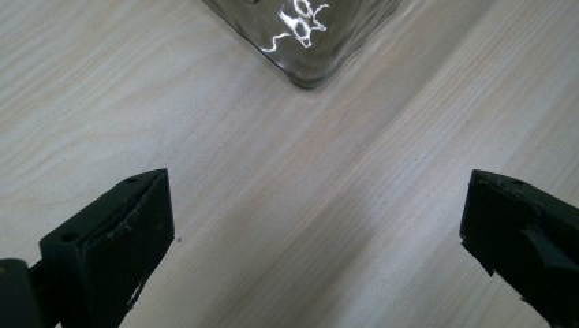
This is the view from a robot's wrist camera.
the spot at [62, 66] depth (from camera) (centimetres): 14
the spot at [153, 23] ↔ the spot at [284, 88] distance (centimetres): 7
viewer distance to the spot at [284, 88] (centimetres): 14
